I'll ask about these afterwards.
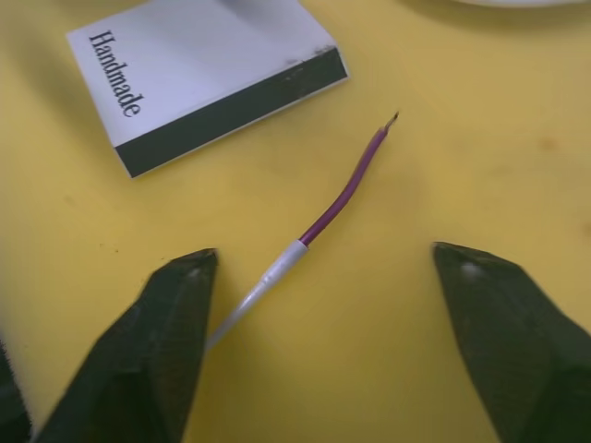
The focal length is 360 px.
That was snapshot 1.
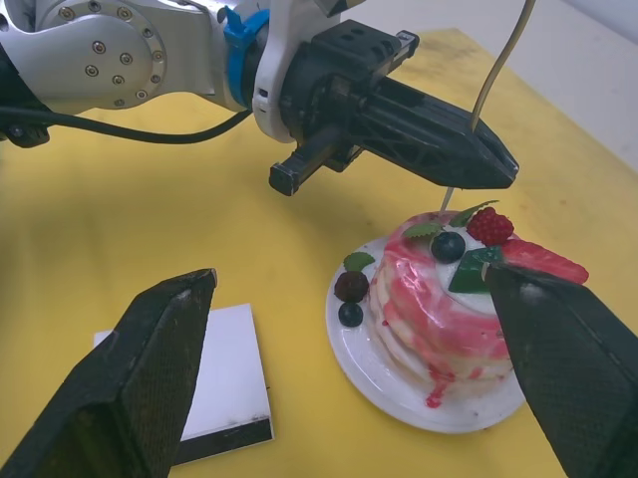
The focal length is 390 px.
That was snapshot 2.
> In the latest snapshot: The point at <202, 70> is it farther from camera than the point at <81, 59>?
yes
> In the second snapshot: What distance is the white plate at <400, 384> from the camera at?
about 0.205 m
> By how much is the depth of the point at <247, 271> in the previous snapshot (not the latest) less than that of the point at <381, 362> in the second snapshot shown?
0.105 m
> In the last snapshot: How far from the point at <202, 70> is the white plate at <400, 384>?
about 0.195 m
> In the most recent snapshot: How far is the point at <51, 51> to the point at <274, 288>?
about 0.164 m
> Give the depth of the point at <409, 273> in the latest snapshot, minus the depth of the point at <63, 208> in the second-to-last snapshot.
0.060 m
